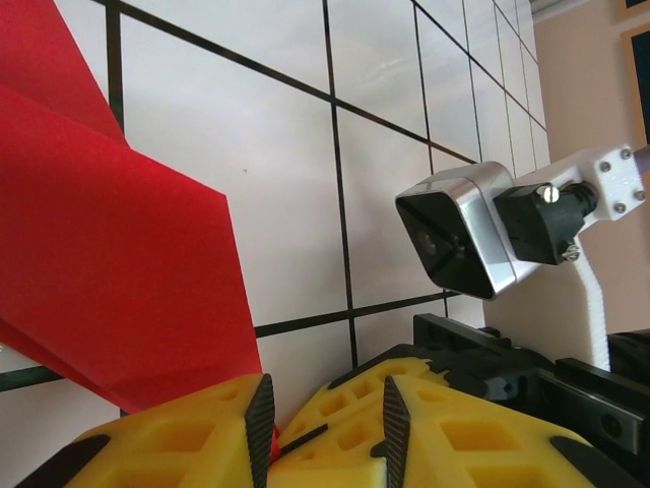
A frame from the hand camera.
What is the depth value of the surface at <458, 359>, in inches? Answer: 5.4
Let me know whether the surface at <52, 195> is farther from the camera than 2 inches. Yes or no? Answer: Yes
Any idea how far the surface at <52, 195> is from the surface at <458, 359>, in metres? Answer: 0.129
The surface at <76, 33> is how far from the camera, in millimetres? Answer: 106
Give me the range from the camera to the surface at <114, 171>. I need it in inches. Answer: 4.1
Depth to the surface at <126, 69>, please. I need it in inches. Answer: 4.5
